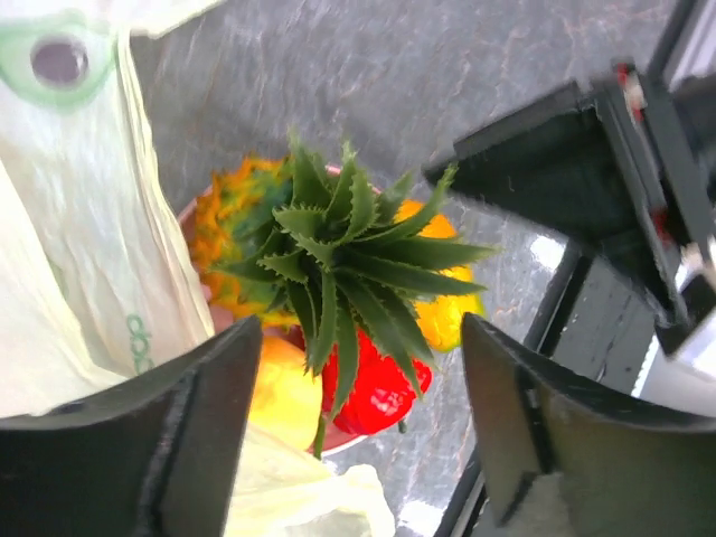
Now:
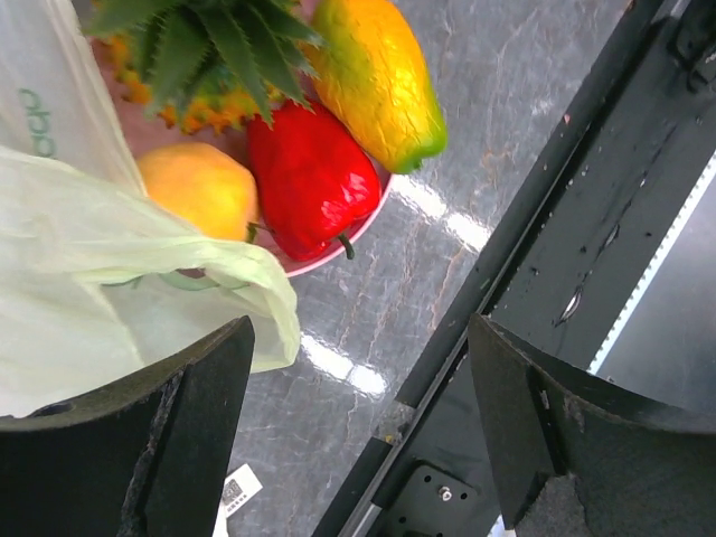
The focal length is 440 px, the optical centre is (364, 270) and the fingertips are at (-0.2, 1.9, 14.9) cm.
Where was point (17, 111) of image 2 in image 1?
[123, 336]
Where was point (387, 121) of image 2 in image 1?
[442, 315]
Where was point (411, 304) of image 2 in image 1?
[439, 455]
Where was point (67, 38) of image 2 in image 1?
[178, 269]
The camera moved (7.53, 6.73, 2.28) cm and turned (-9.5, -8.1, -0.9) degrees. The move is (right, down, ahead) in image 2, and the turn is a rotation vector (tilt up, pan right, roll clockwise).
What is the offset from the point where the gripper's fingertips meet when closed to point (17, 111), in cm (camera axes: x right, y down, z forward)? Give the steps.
Match in image 1: (123, 336)
Lens distortion: small
With the camera's turn undone = (123, 336) rotated by (9.5, 8.1, 0.9) degrees = (200, 258)
Parallax in x = 200 - 17 = 183 px
Pixels from centre = 200 - 364 = -164 px
Depth = (focal length * move right - pixels from centre * move ahead) / parallax = (440 * 7.53 - (-164) * 2.28) / 183 = (3313.2 - (-373.92)) / 183 = 3687.12 / 183 = 20.1 cm
Right of the camera ≈ -16.1 cm
Down from the camera ≈ -7.4 cm
Offset = (right, down, depth) - fingertips = (-16.1, -7.4, 20.1) - (-0.2, 1.9, 14.9) = (-15.9, -9.3, 5.2) cm
If I closed now, would that point be between the fingertips? no
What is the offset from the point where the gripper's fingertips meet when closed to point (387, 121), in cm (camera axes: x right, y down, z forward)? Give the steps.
Match in image 1: (442, 315)
Lens distortion: small
With the camera's turn undone = (442, 315) rotated by (9.5, 8.1, 0.9) degrees = (508, 244)
Parallax in y = 244 - 121 = 123 px
Pixels from centre = 244 - 270 = -26 px
Depth = (focal length * move down - pixels from centre * move ahead) / parallax = (440 * 6.73 - (-26) * 2.28) / 123 = (2961.2 - (-59.28)) / 123 = 3020.48 / 123 = 24.6 cm
Right of the camera = (x - centre x) * depth / focal length = (387 - 364) * 24.6 / 440 = 1.3 cm
Down from the camera = (y - centre y) * depth / focal length = (121 - 270) * 24.6 / 440 = -8.3 cm
Offset = (right, down, depth) - fingertips = (1.3, -8.3, 24.6) - (-0.2, 1.9, 14.9) = (1.5, -10.2, 9.7) cm
If I closed now, would that point be between the fingertips? no
